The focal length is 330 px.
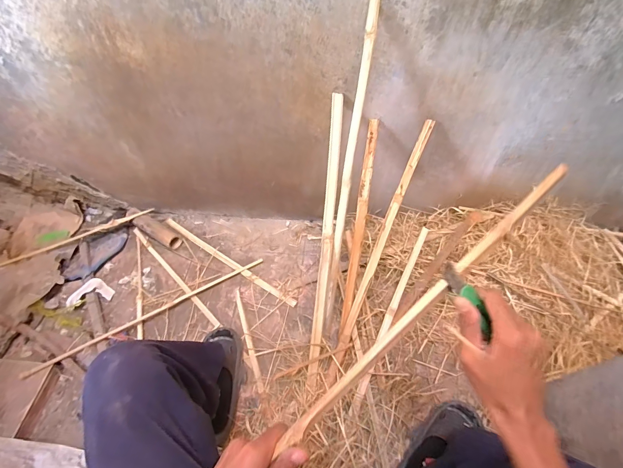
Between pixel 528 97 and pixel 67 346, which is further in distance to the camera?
pixel 67 346

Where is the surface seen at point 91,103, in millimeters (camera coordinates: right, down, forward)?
(-605, -359, 908)

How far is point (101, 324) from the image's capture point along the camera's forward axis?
1.044 m

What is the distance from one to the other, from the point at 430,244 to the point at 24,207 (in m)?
1.533

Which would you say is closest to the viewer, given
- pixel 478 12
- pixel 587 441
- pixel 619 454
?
pixel 619 454

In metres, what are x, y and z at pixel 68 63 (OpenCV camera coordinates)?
(-0.603, -0.423, 0.819)

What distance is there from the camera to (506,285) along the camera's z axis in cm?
97.4

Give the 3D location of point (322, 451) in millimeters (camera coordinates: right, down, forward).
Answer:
(26, 512, 779)

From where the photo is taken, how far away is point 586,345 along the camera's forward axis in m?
0.853

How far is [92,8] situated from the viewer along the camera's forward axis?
70.7cm

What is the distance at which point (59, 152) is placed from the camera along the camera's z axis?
42.50 inches

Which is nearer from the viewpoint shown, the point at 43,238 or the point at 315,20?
the point at 315,20

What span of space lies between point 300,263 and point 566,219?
0.850m

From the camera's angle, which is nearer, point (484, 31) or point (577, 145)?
point (484, 31)

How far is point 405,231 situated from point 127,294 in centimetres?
95.5

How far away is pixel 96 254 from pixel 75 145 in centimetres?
38.6

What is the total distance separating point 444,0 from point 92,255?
1.305 m

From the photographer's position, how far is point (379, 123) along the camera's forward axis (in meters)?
0.878

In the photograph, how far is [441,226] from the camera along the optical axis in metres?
1.100

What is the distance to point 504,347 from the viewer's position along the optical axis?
33.5 cm

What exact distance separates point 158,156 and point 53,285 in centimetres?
55.6

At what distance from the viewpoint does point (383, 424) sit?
84.6 centimetres

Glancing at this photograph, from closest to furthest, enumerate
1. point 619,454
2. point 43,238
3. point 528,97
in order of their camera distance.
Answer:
point 619,454, point 528,97, point 43,238
